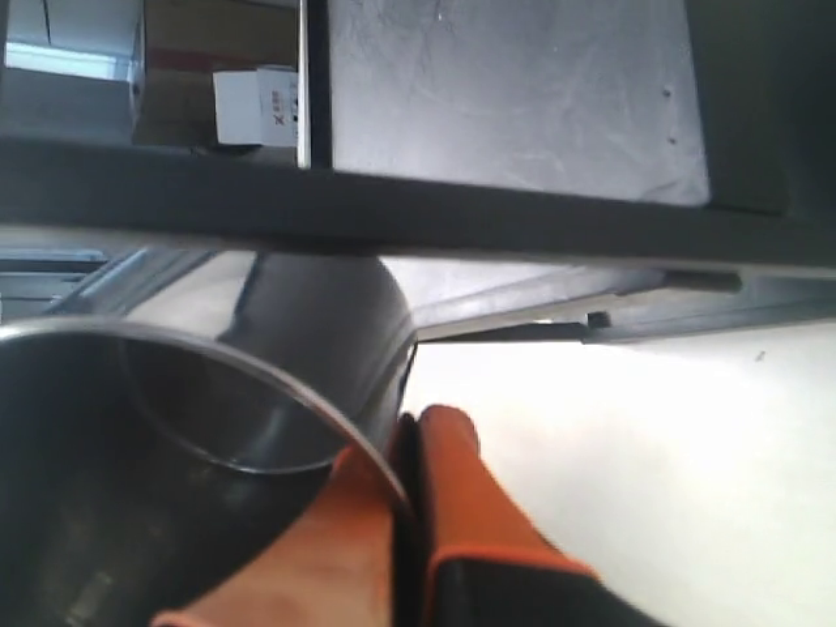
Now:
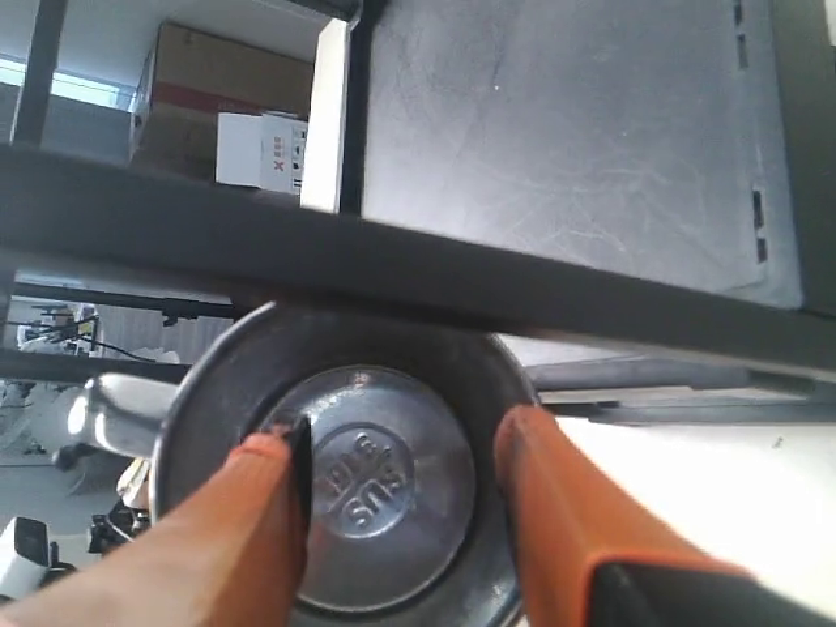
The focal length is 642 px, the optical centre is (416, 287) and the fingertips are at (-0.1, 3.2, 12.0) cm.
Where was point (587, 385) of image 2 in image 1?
[533, 305]
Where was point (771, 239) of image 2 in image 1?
[680, 138]
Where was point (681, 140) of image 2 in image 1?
[606, 51]
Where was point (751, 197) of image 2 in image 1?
[666, 99]
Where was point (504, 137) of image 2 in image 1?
[452, 67]
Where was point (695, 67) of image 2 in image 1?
out of view
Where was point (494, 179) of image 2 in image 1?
[444, 110]
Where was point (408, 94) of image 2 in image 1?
[363, 34]
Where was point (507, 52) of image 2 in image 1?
out of view
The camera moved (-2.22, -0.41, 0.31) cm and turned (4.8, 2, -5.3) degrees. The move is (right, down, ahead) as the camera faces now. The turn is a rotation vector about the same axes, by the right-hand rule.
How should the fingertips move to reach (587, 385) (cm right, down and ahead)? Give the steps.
Match in image 1: (533, 305)
Lens distortion: small
Corrected for the turn = (533, 305) rotated by (-4.8, -2, 5.3) degrees = (506, 368)
Shift in x = 506 − 587 = -81 px
Pixels from centre = 506 − 416 = 90 px
Depth = (focal length × move right − pixels from centre × move ahead) / shift = (642 × (-2.22) − 90 × 0.31) / (-81) = (-1425.24 − 27.9) / (-81) = -1453.14 / (-81) = 17.9 cm
Right of the camera = (x − centre x) × depth / focal length = (587 − 416) × 17.9 / 642 = 4.8 cm
Down from the camera = (y − centre y) × depth / focal length = (385 − 287) × 17.9 / 642 = 2.7 cm
From the fingertips = (right, down, depth) − fingertips = (4.8, 2.7, 17.9) − (-0.1, 3.2, 12.0) = (4.9, -0.5, 5.9) cm
Is that point where the fingertips would close? no
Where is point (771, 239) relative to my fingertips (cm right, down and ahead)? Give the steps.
Match in image 1: (680, 138)
Lens distortion: small
Corrected for the turn = (680, 138) rotated by (-4.8, -2, 5.3) degrees = (660, 218)
Shift in x = 660 − 771 = -111 px
Pixels from centre = 660 − 416 = 244 px
Depth = (focal length × move right − pixels from centre × move ahead) / shift = (642 × (-2.22) − 244 × 0.31) / (-111) = (-1425.24 − 75.64) / (-111) = -1500.88 / (-111) = 13.5 cm
Right of the camera = (x − centre x) × depth / focal length = (771 − 416) × 13.5 / 642 = 7.5 cm
Down from the camera = (y − centre y) × depth / focal length = (239 − 287) × 13.5 / 642 = -1.0 cm
From the fingertips = (right, down, depth) − fingertips = (7.5, -1.0, 13.5) − (-0.1, 3.2, 12.0) = (7.6, -4.2, 1.5) cm
Is that point where the fingertips would close? no
